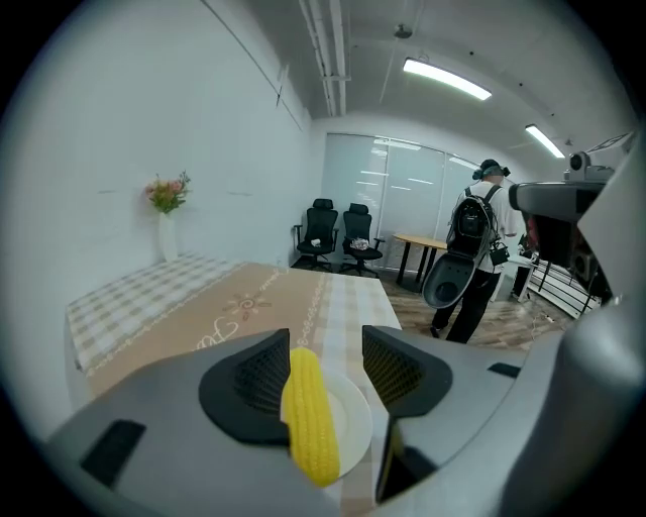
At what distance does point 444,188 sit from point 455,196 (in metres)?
0.271

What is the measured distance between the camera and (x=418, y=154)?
2001mm

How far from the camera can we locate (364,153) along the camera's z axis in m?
2.127

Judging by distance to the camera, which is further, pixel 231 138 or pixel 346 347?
pixel 231 138

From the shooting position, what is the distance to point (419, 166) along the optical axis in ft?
6.745

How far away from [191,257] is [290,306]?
55.5 centimetres

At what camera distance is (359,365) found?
0.700ft

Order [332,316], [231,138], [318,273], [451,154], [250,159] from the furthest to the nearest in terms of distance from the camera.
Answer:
[451,154]
[250,159]
[231,138]
[318,273]
[332,316]

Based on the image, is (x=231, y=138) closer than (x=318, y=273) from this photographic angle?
No

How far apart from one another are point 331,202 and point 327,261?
3.260 ft

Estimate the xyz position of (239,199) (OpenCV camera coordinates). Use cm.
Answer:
(-58.4, -39.5, 93.9)

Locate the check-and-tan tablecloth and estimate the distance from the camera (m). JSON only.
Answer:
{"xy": [201, 294], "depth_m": 0.338}

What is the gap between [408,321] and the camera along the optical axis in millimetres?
1369

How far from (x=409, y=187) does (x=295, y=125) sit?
192.4cm

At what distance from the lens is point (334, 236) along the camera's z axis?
2.179 meters

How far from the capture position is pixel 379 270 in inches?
104.59

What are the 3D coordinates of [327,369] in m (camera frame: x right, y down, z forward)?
(0.004, 0.166, 0.195)

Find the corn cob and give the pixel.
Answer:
(309, 425)

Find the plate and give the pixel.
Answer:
(356, 429)

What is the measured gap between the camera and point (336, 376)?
0.185m
